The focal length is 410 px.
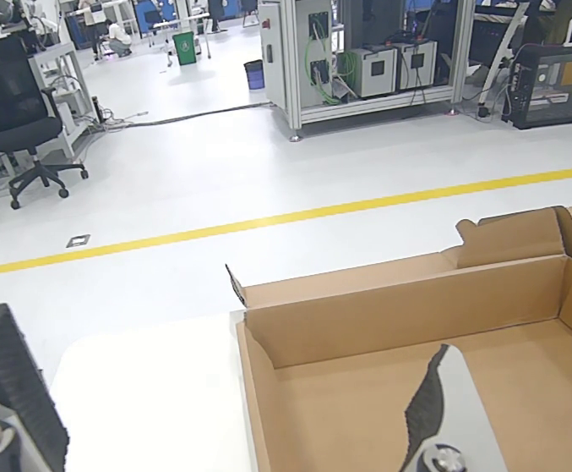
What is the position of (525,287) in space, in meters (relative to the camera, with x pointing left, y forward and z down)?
(-0.228, 0.415, 0.049)

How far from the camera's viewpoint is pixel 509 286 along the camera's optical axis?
1.355 feet

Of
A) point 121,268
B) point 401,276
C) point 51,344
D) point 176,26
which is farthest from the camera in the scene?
point 176,26

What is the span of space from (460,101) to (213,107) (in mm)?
2131

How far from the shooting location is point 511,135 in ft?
9.416

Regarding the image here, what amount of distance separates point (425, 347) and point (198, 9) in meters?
6.682

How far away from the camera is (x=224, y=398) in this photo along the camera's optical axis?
37.4 cm

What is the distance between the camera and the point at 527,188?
88.94 inches

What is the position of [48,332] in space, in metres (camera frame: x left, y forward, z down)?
(1.005, 1.550, 0.386)

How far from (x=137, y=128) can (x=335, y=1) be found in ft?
6.542

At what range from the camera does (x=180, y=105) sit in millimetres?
4361

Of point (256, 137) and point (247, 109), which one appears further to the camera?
point (247, 109)

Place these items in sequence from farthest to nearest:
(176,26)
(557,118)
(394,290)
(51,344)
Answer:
(176,26), (557,118), (51,344), (394,290)

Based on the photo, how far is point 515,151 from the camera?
2.655 m

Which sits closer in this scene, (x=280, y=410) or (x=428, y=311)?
(x=280, y=410)

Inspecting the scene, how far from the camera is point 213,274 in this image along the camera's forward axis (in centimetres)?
181.1

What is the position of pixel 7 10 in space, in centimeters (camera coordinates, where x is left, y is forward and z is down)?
(205.5, 300.9, -169.9)

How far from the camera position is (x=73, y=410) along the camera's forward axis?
35.9cm

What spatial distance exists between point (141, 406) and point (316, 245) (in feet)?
5.291

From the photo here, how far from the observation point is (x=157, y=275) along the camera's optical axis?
1.844 metres

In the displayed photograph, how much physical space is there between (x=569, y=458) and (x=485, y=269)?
173 millimetres

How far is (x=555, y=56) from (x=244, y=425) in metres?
3.261

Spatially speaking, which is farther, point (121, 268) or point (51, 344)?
point (121, 268)
